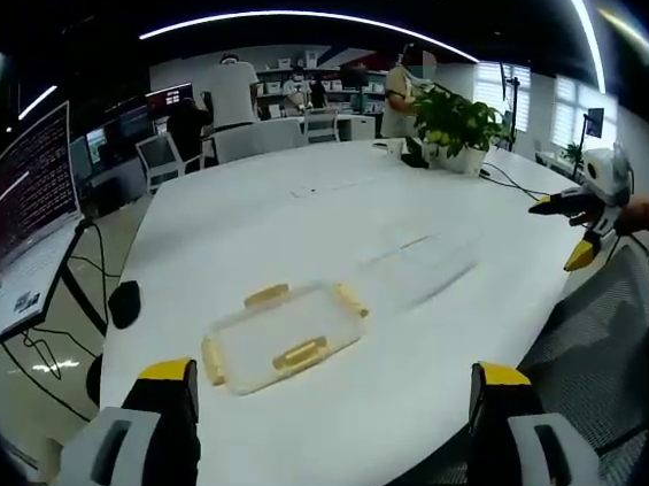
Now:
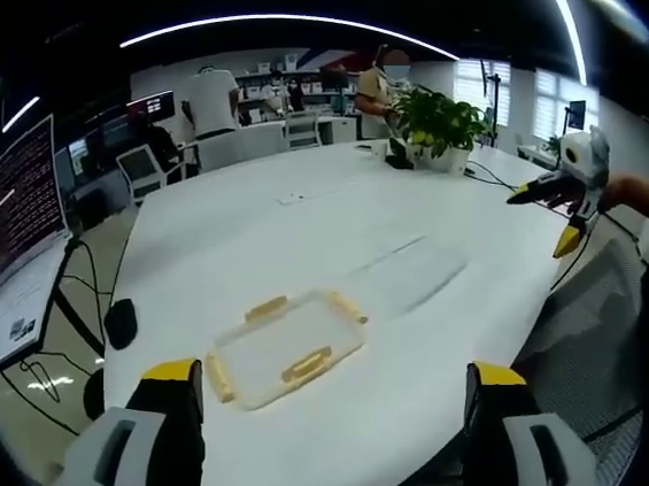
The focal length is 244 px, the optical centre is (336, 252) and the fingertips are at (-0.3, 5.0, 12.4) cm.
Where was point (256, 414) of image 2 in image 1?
[248, 399]
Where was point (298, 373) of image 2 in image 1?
[290, 361]
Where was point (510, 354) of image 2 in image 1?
[516, 356]
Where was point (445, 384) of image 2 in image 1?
[446, 384]
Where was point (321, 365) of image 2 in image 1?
[315, 355]
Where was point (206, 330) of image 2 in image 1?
[206, 313]
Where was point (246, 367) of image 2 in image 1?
[241, 353]
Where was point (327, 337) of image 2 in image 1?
[325, 327]
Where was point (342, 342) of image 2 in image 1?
[340, 334]
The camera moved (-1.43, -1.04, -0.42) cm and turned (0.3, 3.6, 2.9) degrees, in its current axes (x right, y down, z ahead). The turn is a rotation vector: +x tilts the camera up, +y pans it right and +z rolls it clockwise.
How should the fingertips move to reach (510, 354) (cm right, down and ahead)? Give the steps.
In image 1: (516, 356)
Lens distortion: too large to triangulate
Depth: about 23.6 cm
Right of the camera: about 22.8 cm
Down from the camera: about 13.3 cm
From the fingertips = (right, down, depth) - fingertips = (22.8, 13.3, 23.6) - (-0.3, 5.0, 12.4) = (23.1, 8.3, 11.2) cm
Would closing now pinch that exact spot? no
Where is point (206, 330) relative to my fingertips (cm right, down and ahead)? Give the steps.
In image 1: (206, 313)
Lens distortion: too large to triangulate
Depth: about 28.7 cm
Right of the camera: about -17.8 cm
Down from the camera: about 10.7 cm
From the fingertips = (right, down, depth) - fingertips = (-17.8, 10.7, 28.7) - (-0.3, 5.0, 12.4) = (-17.5, 5.7, 16.3) cm
Would closing now pinch that exact spot? no
